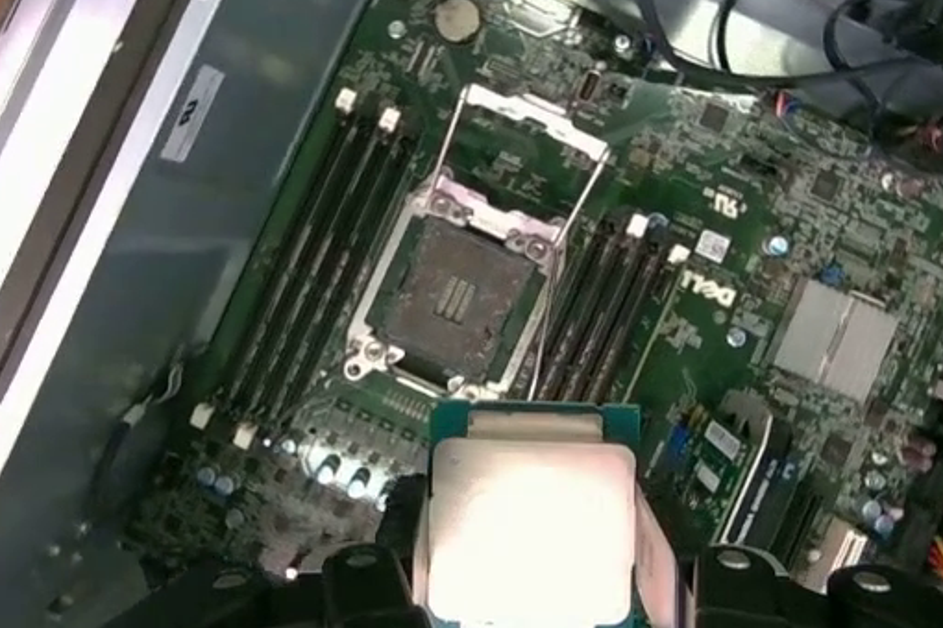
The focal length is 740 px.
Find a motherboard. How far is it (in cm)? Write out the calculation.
Position in the image: (516, 218)
Opposite edges: (260, 235), (899, 518)
Size in the image = sqrt((899 - 260)^2 + (518 - 235)^2) = 699 px
Real size: about 30.5 cm
Distance from the camera = focal length * real size / size in the image = 740 * 30.5 / 699 = 32.3 cm
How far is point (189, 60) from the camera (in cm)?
17.8
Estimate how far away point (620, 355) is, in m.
0.322
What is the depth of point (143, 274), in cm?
23.4
